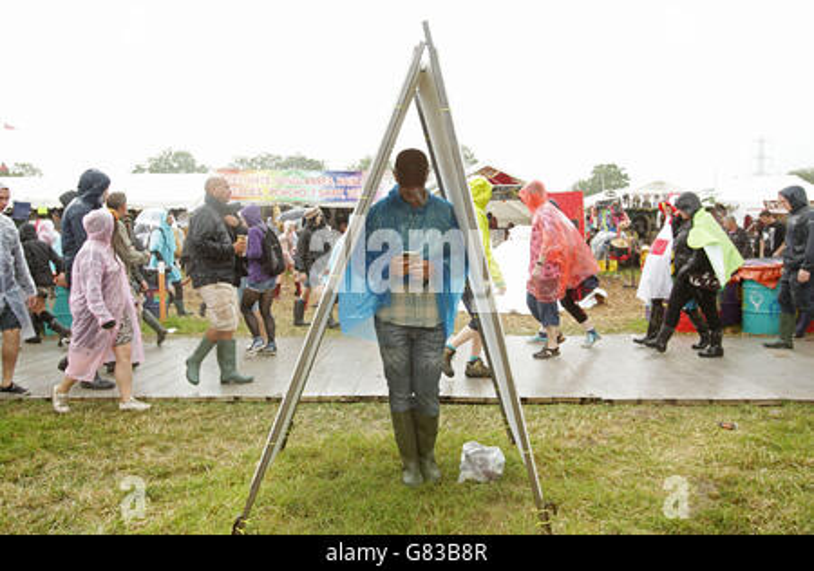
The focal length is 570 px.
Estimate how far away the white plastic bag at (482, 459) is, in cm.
342.6
